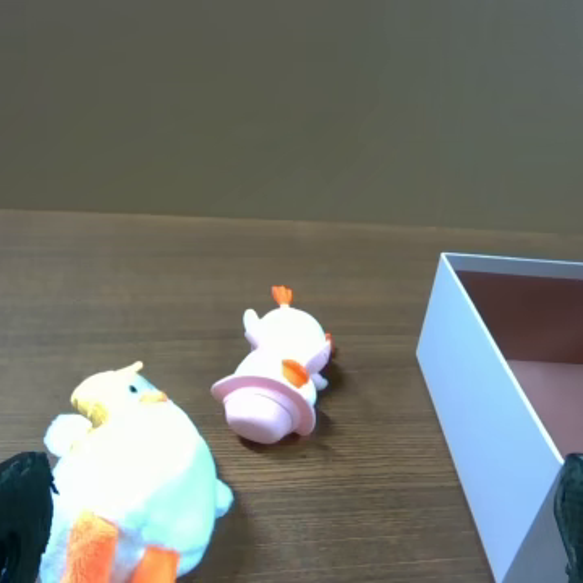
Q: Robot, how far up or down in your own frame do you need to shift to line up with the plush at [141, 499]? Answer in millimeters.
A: Down: 94 mm.
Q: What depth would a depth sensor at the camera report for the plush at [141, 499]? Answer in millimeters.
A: 209 mm.
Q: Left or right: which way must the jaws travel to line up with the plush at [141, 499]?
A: Left.
